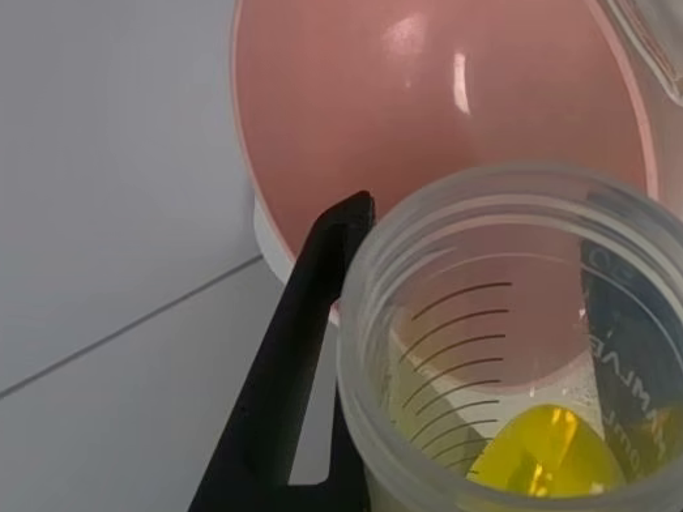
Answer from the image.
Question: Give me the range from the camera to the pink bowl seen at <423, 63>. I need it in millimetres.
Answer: In this image, the depth of the pink bowl seen at <423, 63> is roughly 287 millimetres.

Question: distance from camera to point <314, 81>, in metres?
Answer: The depth of point <314, 81> is 0.287 metres.

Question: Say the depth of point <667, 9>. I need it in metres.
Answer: The distance between the lens and point <667, 9> is 0.244 metres.

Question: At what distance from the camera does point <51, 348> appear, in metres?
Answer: The distance from the camera to point <51, 348> is 0.379 metres.

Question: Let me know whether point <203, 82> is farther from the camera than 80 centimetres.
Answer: no

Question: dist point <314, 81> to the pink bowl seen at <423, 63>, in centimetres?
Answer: The direct distance between point <314, 81> and the pink bowl seen at <423, 63> works out to 3.8 centimetres.

